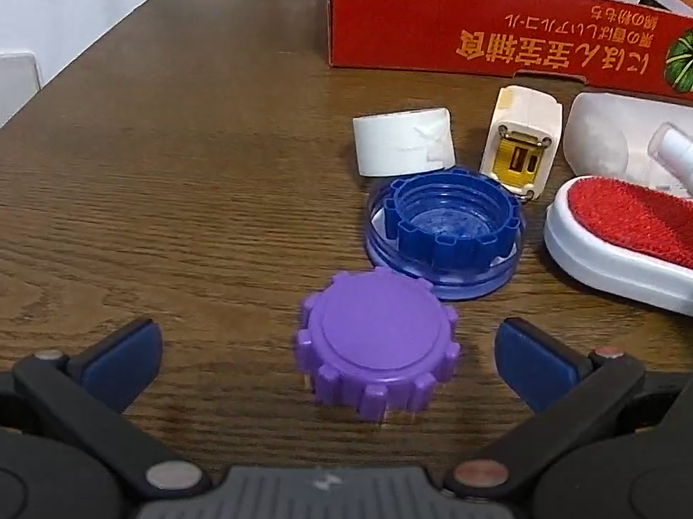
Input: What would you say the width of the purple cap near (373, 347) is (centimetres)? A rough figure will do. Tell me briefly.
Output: Just about 5 cm.
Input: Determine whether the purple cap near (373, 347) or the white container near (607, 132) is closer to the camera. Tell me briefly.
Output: Going with the purple cap.
